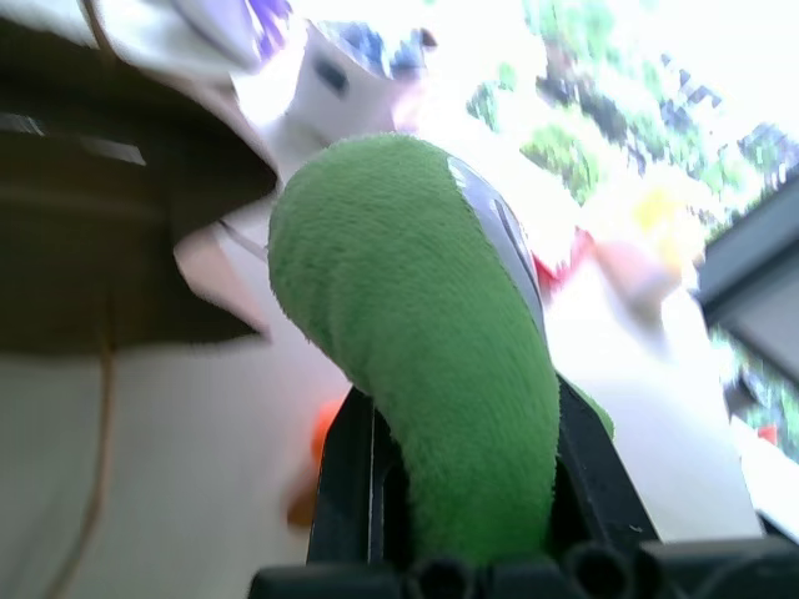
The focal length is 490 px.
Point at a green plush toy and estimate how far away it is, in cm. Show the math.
Location: (387, 268)
Edge pixels: (360, 387), (532, 301)
Apparent span = sqrt((532 - 360)^2 + (387 - 301)^2) = 192 px
True span: about 2.7 cm
Depth = focal length * true span / apparent span = 490 * 2.7 / 192 = 6.9 cm
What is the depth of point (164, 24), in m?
0.497
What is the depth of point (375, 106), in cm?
45.9
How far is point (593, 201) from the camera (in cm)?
64.1
